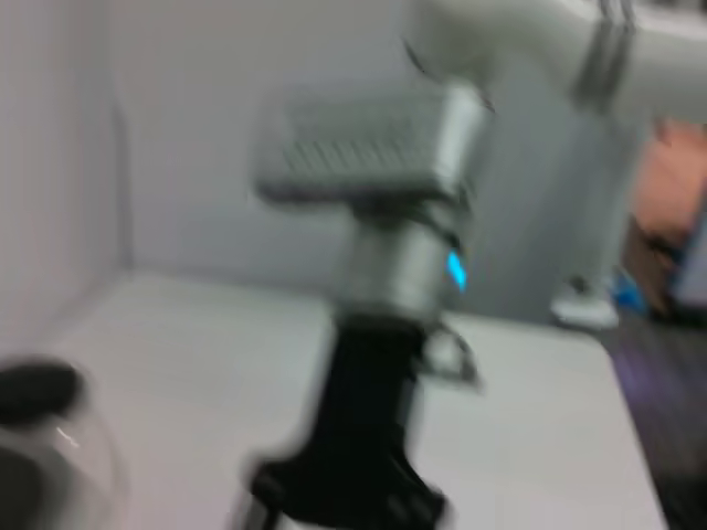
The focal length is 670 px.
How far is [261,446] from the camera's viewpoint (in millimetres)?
572

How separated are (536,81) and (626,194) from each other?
45.88 inches

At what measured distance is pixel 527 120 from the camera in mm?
739

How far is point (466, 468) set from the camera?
571 mm

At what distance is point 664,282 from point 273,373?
8.134ft

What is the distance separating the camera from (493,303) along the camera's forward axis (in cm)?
83.3

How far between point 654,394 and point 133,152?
1.761m

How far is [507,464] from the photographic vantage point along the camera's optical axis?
57.9 cm

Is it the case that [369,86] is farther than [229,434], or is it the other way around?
[369,86]

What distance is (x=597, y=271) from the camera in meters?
1.844

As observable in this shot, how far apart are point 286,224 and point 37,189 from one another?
0.276 meters

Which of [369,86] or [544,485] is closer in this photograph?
[544,485]

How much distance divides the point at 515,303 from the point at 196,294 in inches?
15.27

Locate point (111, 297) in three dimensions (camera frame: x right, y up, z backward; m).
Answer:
(-0.269, -0.032, -0.774)

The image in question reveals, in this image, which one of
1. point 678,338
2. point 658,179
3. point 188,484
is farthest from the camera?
point 658,179

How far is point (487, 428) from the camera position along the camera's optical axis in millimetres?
619

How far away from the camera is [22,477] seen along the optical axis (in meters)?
0.282

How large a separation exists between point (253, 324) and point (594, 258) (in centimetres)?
133.2

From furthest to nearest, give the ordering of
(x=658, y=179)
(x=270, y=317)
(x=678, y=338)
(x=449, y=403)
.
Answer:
(x=658, y=179) → (x=678, y=338) → (x=270, y=317) → (x=449, y=403)

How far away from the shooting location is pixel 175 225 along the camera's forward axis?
0.809m

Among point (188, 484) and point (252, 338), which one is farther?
point (252, 338)

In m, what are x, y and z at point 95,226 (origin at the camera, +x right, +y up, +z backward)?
(-0.274, 0.046, -0.741)

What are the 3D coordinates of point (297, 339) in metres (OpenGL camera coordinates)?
(-0.053, -0.076, -0.729)
